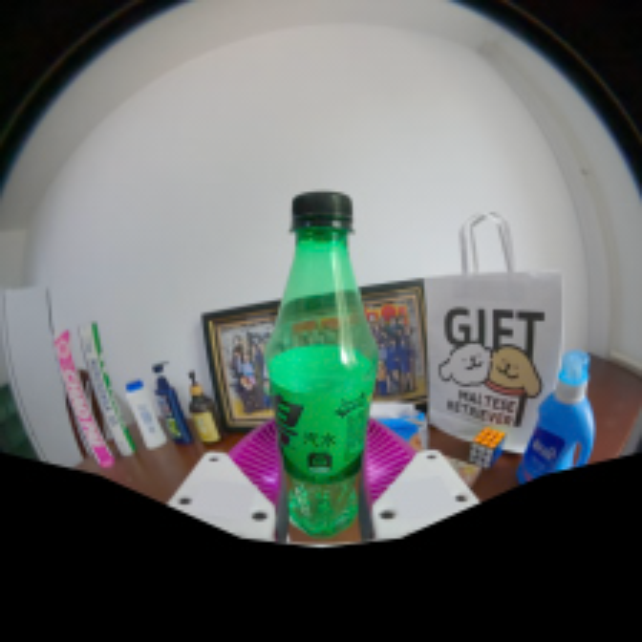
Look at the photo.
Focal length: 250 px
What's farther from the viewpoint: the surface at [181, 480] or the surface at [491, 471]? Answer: I think the surface at [181, 480].
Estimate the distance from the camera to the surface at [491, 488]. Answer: It's 271mm away.
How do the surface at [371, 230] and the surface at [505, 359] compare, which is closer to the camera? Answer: The surface at [505, 359] sits closer.
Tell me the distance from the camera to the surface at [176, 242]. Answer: About 673mm from the camera.
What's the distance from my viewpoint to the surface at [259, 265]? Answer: Its depth is about 677mm.
